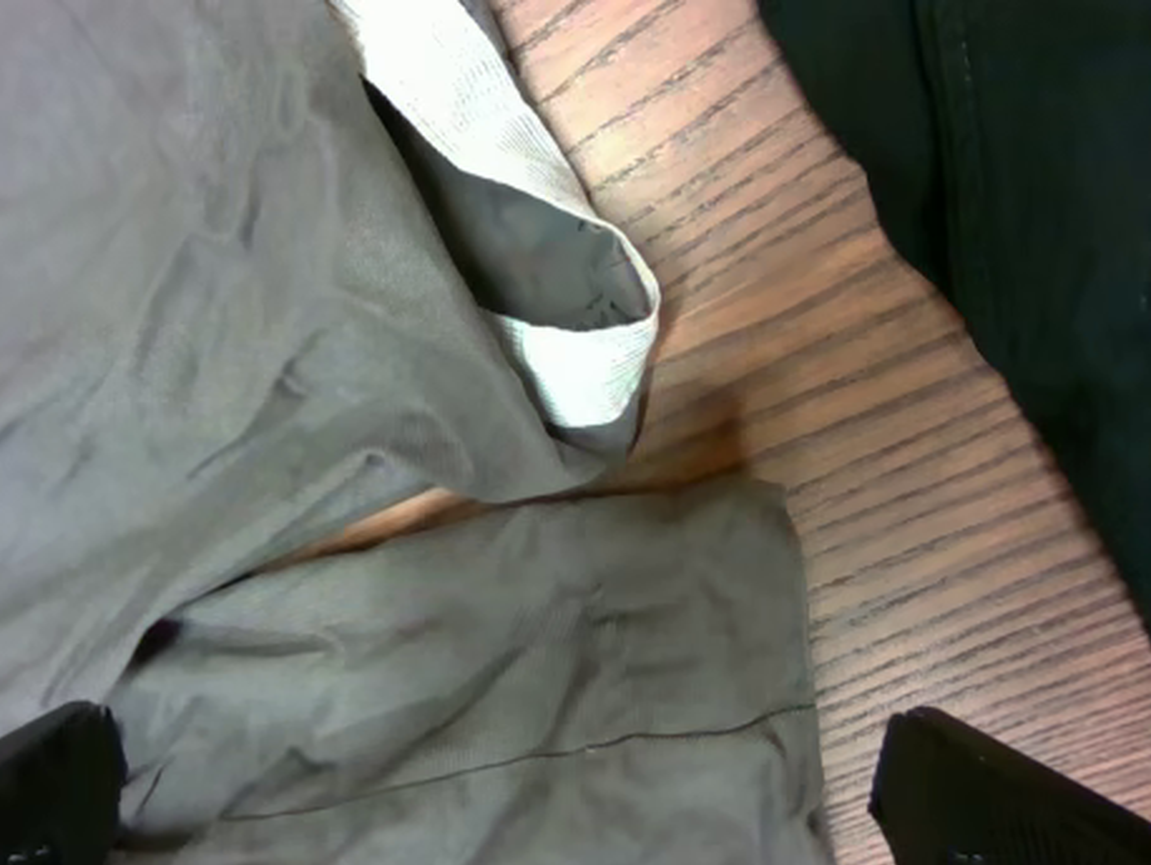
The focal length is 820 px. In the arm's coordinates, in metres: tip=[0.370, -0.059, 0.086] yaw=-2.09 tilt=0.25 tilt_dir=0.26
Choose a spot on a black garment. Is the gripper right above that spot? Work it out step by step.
Black garment: pixel (1109, 300)
Going straight down, the gripper lands at: (571, 509)
Error right in the image ≈ 0.098 m
Error up in the image ≈ 0.048 m
Image right, in the arm's axes = (cos(yaw), sin(yaw)) = (cos(-2.09), sin(-2.09)) = (-0.496, -0.868)
Image up, in the arm's axes = (-sin(yaw), cos(yaw)) = (0.868, -0.496)
Move = error right · image right + error up · image up = 0.098 · (-0.496, -0.868) + 0.048 · (0.868, -0.496) = (-0.007, -0.109) m
Target = tip + move = (0.370, -0.059) + (-0.007, -0.109) = (0.363, -0.168) m
Length of the move = √((-0.007)² + (-0.109)²) = 0.109 m
Lined up (within 0.02 m)? 0.109 ≥ 0.02, so no
